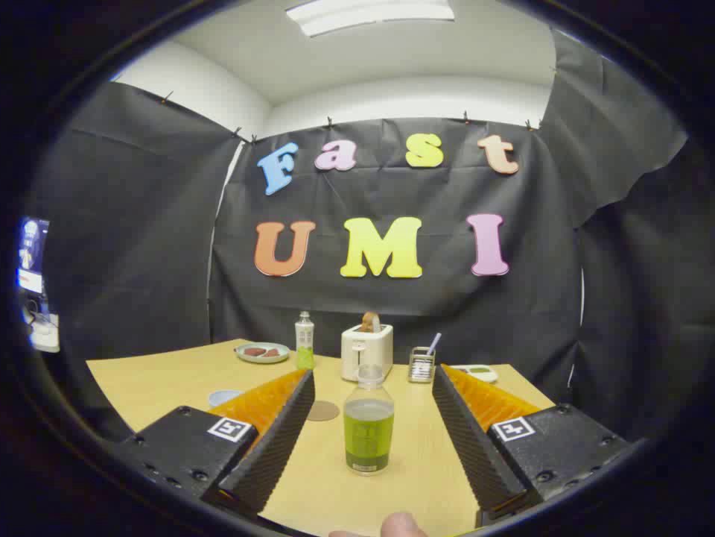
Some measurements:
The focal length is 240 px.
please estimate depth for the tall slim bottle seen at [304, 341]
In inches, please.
About 27.3 in
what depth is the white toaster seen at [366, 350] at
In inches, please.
About 24.1 in
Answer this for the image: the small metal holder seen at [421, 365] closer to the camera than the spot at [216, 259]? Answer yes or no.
Yes
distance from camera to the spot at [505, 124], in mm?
About 889 mm
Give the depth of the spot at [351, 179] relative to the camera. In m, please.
About 1.073 m
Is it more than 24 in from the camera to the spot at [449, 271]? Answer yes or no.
Yes
